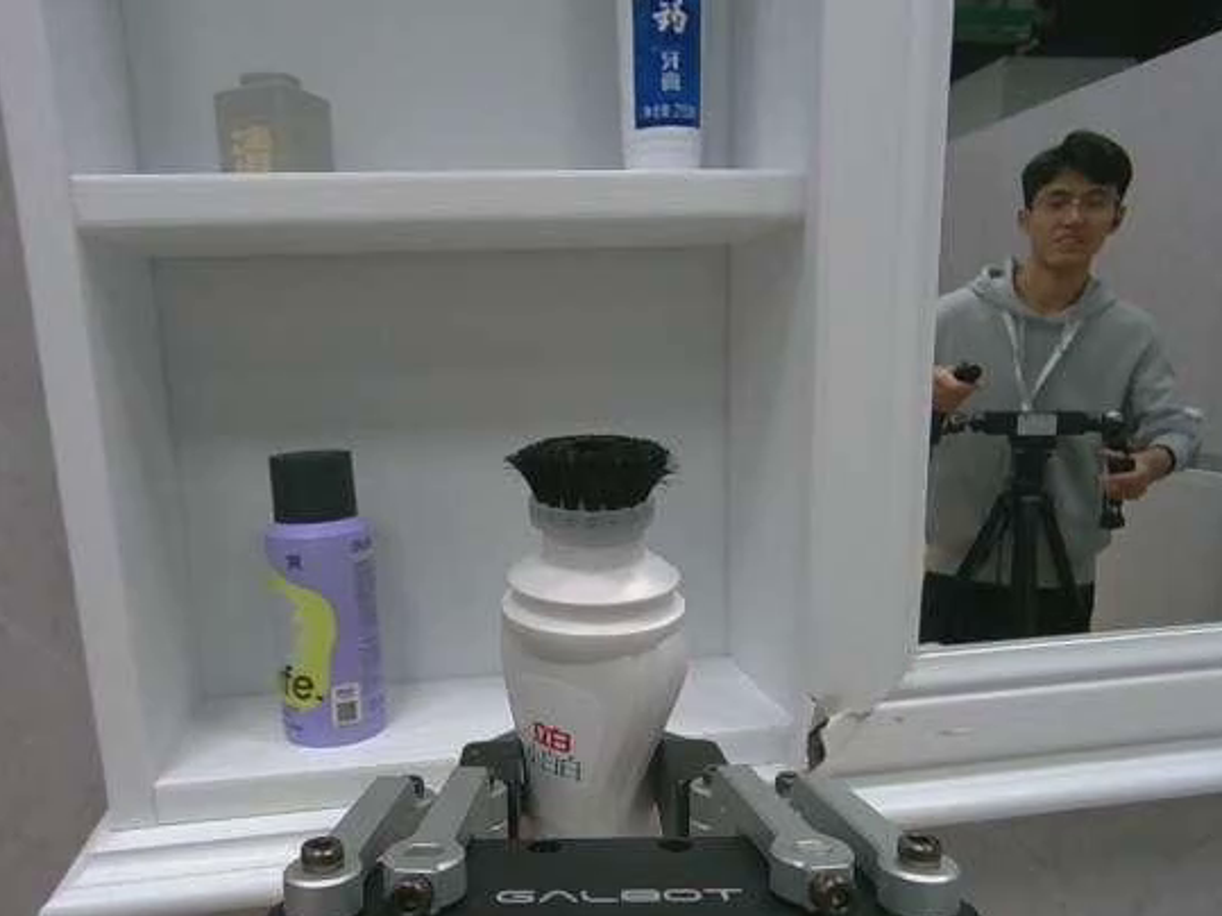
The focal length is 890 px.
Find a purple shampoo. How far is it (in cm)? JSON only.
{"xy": [325, 599], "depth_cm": 34.3}
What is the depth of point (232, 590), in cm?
40.4
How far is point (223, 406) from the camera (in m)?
0.387
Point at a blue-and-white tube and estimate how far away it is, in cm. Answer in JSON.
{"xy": [665, 78], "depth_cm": 34.6}
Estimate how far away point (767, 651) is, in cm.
39.0
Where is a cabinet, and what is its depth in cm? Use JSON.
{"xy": [429, 205], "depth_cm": 30.0}
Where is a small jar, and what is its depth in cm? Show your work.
Position in the image: (273, 125)
Edges: (217, 124), (330, 121)
Apparent span = sqrt((330 - 217)^2 + (124 - 121)^2) = 113 px
Real span: about 4.2 cm
Distance from the camera = focal length * real span / apparent span = 890 * 4.2 / 113 = 33.1 cm
